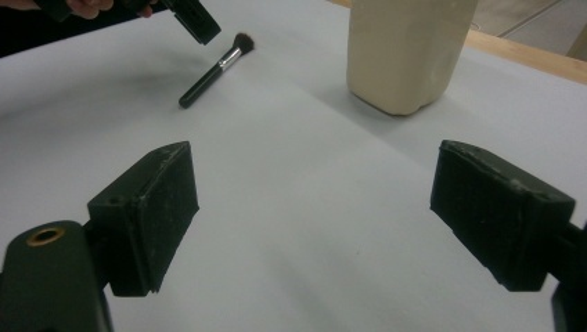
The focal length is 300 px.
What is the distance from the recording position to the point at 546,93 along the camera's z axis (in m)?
0.296

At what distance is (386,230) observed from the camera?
20.1 cm

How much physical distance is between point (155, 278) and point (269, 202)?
0.152 metres

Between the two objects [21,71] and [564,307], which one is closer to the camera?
[564,307]

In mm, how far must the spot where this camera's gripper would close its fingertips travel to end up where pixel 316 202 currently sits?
111

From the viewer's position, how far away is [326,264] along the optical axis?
18.8 cm

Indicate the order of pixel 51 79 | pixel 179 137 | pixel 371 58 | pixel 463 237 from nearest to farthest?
pixel 463 237
pixel 371 58
pixel 179 137
pixel 51 79

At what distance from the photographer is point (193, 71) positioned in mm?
373

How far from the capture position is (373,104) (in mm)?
291

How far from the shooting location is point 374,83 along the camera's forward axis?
27.3 centimetres

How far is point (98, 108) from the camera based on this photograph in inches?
13.03

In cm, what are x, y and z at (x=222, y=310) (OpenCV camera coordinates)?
(-4.0, 8.3, 17.3)

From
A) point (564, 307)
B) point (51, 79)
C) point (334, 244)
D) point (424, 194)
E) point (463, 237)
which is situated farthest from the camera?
point (51, 79)

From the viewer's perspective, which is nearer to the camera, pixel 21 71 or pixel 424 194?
pixel 424 194

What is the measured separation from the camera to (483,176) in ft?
0.262

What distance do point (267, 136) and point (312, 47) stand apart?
18.2 centimetres

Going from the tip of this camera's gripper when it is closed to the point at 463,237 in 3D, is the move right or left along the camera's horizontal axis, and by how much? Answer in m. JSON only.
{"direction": "right", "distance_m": 0.042}

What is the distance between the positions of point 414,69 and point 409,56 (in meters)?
0.013

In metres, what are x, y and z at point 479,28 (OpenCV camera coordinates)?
(1.216, -0.899, 1.932)

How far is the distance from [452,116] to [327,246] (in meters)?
0.180

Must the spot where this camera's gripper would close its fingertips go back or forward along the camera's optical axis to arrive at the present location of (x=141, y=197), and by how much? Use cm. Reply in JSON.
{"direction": "back", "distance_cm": 4.4}

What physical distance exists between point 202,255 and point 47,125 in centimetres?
25.3

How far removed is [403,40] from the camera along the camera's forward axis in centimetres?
23.0

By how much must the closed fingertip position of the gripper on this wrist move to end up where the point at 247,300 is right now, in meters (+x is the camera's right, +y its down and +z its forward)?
(-0.035, 0.071, 0.063)

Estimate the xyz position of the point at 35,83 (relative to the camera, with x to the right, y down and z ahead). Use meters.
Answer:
(-0.326, -0.106, 0.379)

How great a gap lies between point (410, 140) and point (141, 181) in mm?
235

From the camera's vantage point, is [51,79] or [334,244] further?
[51,79]
